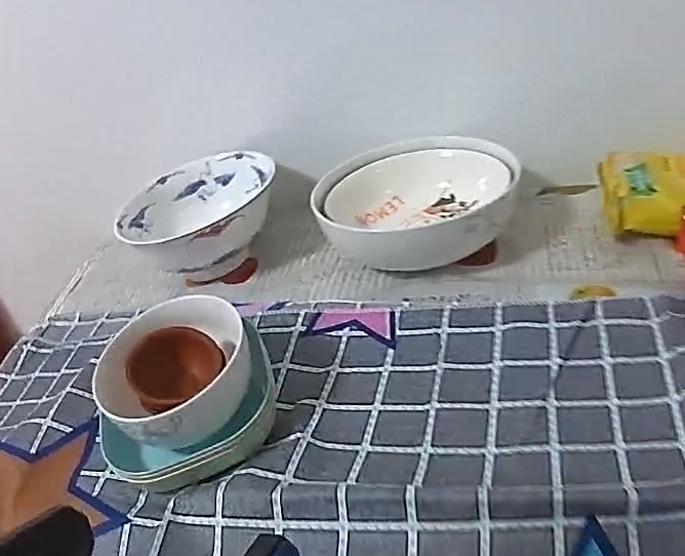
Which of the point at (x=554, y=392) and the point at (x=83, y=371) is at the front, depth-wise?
Of the point at (x=83, y=371) and the point at (x=554, y=392), the one nearer the lens is the point at (x=554, y=392).
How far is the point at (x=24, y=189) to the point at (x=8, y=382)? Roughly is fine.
The segment joining the point at (x=24, y=189) and the point at (x=8, y=382) has a length of 327 millimeters.
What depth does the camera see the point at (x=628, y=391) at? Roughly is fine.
The photo places the point at (x=628, y=391) at a depth of 399 millimeters.
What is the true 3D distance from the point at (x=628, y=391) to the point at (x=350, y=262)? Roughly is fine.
Taking depth into account, the point at (x=628, y=391) and the point at (x=350, y=262) are 307 millimeters apart.
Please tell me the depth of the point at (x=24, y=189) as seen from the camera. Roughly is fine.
Seen from the camera, the point at (x=24, y=189) lies at a depth of 819 millimeters.
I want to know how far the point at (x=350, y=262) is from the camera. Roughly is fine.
The z-distance from the camera to the point at (x=350, y=262) is 623 millimeters.
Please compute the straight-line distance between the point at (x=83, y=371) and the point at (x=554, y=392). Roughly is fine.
The actual distance between the point at (x=83, y=371) and the point at (x=554, y=392) is close to 416 millimeters.
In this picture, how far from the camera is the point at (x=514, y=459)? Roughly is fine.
In camera coordinates, the point at (x=514, y=459) has a depth of 377 millimeters.
